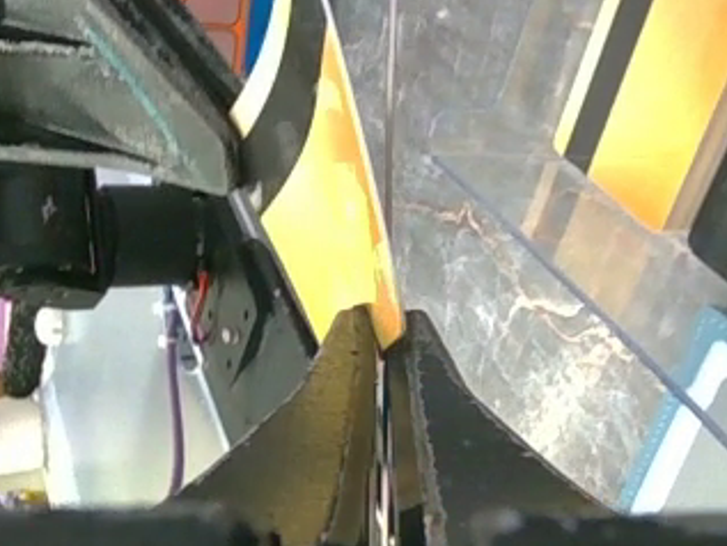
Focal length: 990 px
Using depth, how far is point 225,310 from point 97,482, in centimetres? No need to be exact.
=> 39 cm
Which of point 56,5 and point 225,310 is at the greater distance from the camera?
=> point 225,310
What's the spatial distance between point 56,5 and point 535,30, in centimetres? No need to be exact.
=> 20 cm
